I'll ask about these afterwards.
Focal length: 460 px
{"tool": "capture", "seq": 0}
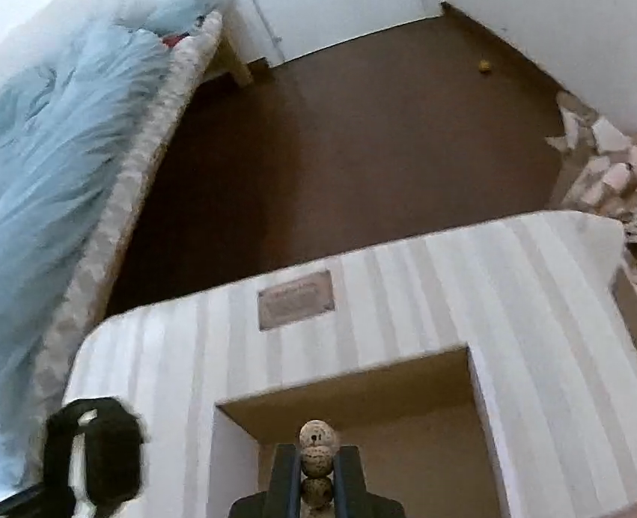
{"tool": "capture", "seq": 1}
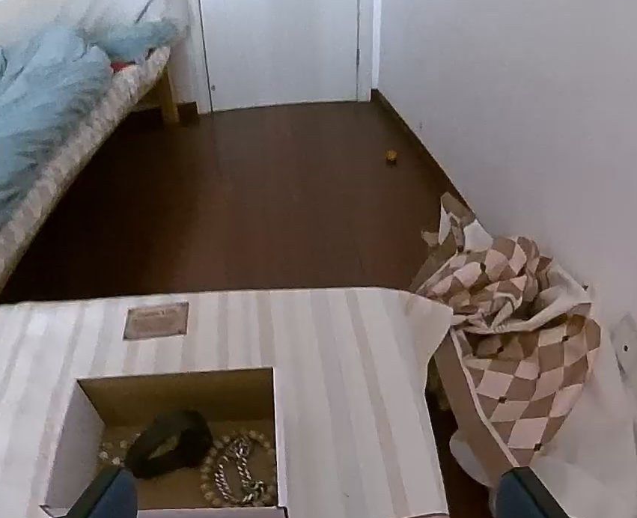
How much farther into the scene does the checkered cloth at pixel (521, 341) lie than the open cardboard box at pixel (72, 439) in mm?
Seen from the camera, the checkered cloth at pixel (521, 341) lies further off than the open cardboard box at pixel (72, 439) by about 449 mm.

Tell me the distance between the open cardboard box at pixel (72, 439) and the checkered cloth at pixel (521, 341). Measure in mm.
Straight-line distance, the open cardboard box at pixel (72, 439) to the checkered cloth at pixel (521, 341): 721 mm.

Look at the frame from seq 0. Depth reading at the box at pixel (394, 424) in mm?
The depth of the box at pixel (394, 424) is 311 mm.

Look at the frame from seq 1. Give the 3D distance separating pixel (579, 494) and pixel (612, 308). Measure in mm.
A string stretched from pixel (579, 494) to pixel (612, 308) would measure 353 mm.

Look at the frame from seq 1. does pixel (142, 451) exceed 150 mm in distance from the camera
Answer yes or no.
Yes.

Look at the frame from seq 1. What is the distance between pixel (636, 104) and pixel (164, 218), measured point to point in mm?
A straight line from pixel (636, 104) to pixel (164, 218) would be 1409 mm long.

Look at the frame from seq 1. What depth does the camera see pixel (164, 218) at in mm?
Seen from the camera, pixel (164, 218) lies at a depth of 1539 mm.

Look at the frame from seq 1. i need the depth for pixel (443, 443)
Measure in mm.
The range from the camera to pixel (443, 443) is 826 mm.

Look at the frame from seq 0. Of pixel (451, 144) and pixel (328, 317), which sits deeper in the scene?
Of pixel (451, 144) and pixel (328, 317), the more remote from the camera is pixel (451, 144).

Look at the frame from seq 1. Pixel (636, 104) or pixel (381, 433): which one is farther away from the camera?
Between pixel (636, 104) and pixel (381, 433), the greater distance from the camera belongs to pixel (636, 104).

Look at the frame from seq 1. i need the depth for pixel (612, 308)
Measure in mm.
Seen from the camera, pixel (612, 308) lies at a depth of 723 mm.

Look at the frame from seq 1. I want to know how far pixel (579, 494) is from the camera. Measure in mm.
Pixel (579, 494) is at a depth of 534 mm.

